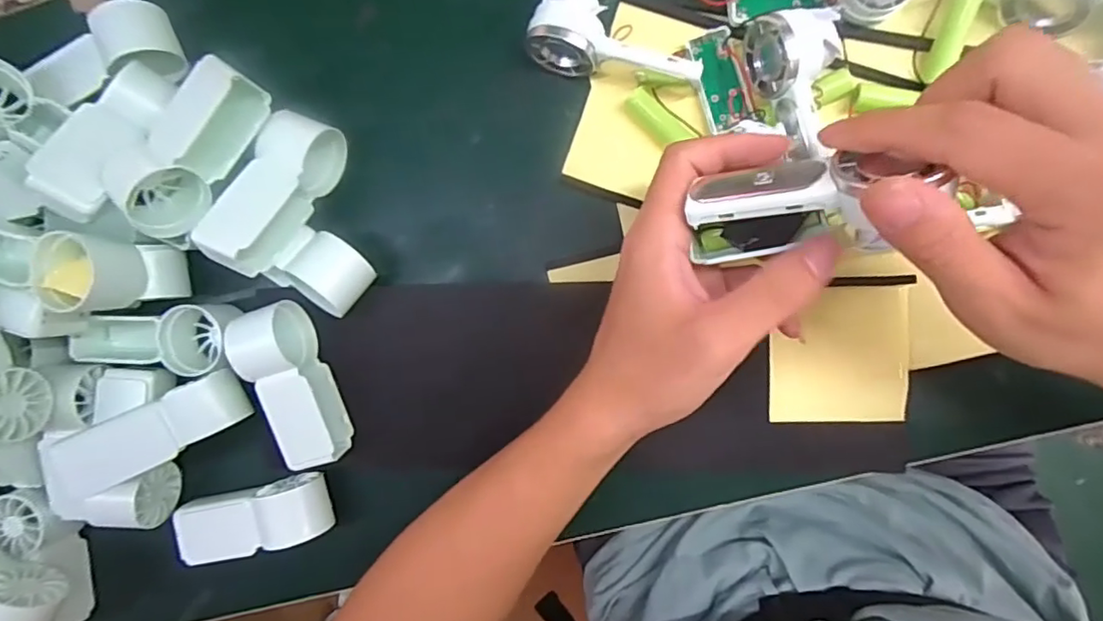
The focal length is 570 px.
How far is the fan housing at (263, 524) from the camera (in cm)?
34.7
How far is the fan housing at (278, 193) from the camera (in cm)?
30.9
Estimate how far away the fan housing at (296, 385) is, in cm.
33.1
